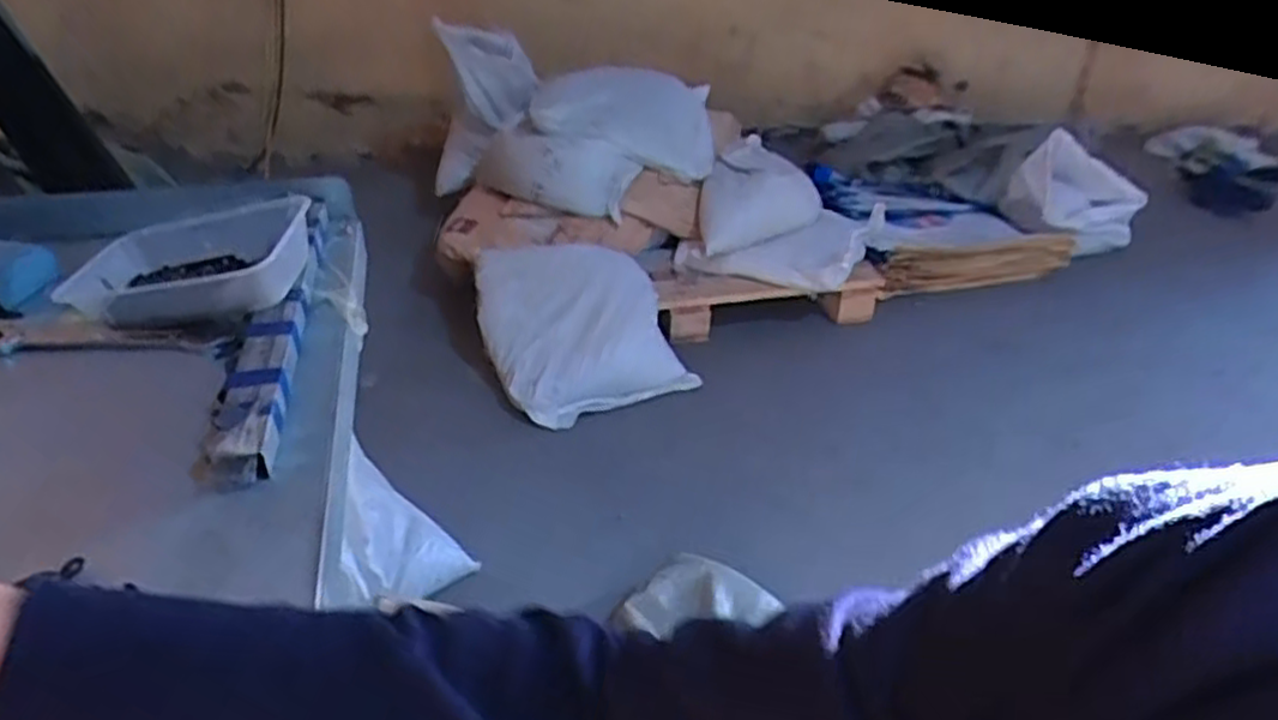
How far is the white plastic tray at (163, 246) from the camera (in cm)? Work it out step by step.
Edge pixels: (52, 300), (309, 246)
Real size ≈ 19.0 cm
Size in pixels = √((309 − 52)² + (300 − 246)²) = 263 px
Focal length ≈ 850 px
Distance = focal length × real size / size in pixels = 850 × 19.0 / 263 = 61.4 cm
